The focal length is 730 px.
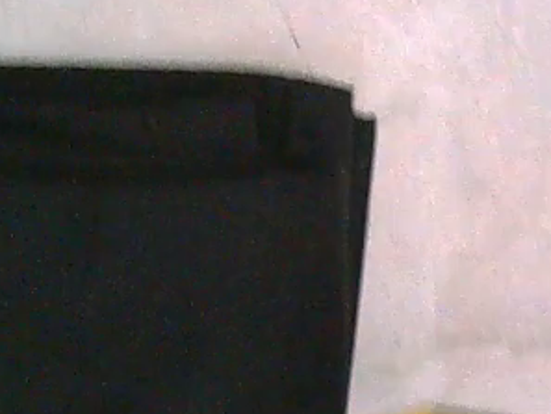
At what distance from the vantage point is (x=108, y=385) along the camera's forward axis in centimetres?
21.5

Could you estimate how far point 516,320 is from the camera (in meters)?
0.372

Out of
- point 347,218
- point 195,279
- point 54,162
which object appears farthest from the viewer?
point 347,218

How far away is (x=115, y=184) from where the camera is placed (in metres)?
0.214

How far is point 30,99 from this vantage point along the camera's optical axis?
19.7 cm

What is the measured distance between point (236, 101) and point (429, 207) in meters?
0.115

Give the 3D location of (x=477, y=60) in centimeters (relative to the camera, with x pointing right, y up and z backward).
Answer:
(9.0, 6.5, -32.6)

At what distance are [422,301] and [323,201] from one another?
0.272ft

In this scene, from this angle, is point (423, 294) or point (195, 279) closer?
point (195, 279)

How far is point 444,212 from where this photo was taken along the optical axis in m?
0.323

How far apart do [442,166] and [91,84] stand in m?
0.168

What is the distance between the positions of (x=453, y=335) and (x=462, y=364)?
0.019 m

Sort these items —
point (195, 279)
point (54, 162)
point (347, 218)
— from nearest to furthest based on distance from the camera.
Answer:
1. point (54, 162)
2. point (195, 279)
3. point (347, 218)

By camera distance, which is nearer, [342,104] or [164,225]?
[164,225]

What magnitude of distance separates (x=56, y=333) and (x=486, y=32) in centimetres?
22.9

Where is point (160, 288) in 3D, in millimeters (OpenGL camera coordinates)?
(-35, -25, -227)

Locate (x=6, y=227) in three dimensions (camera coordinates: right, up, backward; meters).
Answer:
(-0.069, -0.006, -0.192)

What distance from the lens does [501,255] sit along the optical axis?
1.167ft

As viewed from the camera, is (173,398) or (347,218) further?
(347,218)

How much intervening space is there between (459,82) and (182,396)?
181 millimetres

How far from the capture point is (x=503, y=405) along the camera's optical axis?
0.373m

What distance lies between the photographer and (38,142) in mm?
197

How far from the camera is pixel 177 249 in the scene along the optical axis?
23.0cm
